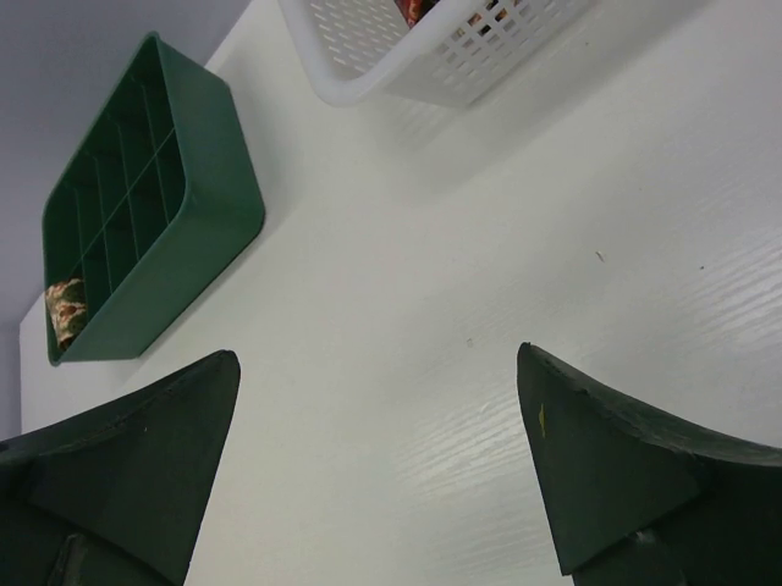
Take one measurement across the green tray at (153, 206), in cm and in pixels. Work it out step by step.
Physical size ≈ 33.1 cm
Opposite edges: (65, 360), (229, 90)
Size in pixels = √((229 − 65)² + (360 − 90)²) = 316 px
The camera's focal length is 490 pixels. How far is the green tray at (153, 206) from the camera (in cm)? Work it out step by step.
Depth = focal length × physical size ÷ size in pixels = 490 × 33.1 ÷ 316 = 51.3 cm
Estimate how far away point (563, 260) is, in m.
0.267
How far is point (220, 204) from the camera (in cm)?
40.6
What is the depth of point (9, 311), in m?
0.837
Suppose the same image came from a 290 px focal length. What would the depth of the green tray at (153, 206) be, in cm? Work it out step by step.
Depth = focal length × physical size ÷ size in pixels = 290 × 33.1 ÷ 316 = 30.4 cm
